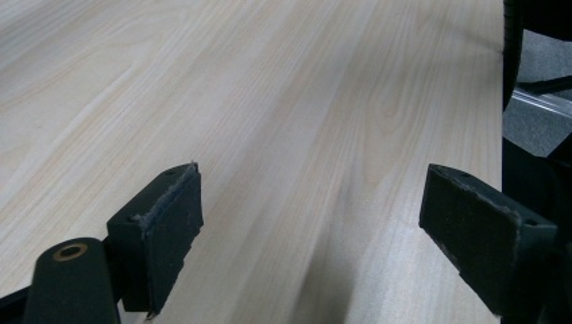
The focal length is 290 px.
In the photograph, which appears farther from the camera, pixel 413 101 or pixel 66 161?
pixel 413 101

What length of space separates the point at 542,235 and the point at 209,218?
0.12 m

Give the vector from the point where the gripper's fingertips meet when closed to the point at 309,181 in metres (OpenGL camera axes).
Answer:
(0.002, -0.002, -0.037)

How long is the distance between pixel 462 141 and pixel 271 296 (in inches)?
5.55

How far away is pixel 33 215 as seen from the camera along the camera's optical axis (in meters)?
0.13

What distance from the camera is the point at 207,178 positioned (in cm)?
14.6

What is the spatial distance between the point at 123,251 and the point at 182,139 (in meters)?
0.10

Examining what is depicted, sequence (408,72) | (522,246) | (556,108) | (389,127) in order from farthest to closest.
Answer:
(556,108) > (408,72) > (389,127) > (522,246)

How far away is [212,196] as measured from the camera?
0.464ft

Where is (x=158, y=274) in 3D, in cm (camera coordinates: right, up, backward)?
(-3.0, -2.6, -6.8)

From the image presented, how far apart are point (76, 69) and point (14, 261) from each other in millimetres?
111

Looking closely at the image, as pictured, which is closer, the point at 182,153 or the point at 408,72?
the point at 182,153

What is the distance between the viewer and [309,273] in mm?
128

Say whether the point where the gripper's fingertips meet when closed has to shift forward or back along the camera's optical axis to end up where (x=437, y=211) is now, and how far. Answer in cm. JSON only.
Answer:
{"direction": "back", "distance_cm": 2.5}

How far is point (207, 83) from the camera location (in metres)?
0.18

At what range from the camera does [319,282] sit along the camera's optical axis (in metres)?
0.13

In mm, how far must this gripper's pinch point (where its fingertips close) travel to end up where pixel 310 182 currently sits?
37

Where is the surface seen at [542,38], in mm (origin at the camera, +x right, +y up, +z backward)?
(1171, 564, -1328)

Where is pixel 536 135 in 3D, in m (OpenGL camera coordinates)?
(0.891, 0.095, -1.035)

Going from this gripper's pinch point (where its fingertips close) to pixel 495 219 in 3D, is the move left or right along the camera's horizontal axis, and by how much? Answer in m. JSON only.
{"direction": "right", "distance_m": 0.040}

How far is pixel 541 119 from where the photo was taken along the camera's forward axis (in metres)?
1.07

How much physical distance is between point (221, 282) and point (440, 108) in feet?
0.54

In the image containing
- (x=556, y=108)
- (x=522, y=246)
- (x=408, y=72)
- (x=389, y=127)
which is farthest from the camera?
(x=556, y=108)

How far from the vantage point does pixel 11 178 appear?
13.6 centimetres

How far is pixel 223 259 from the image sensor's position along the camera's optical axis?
127 millimetres

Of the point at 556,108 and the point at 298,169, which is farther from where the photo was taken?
the point at 556,108

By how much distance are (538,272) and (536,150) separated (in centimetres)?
123.7
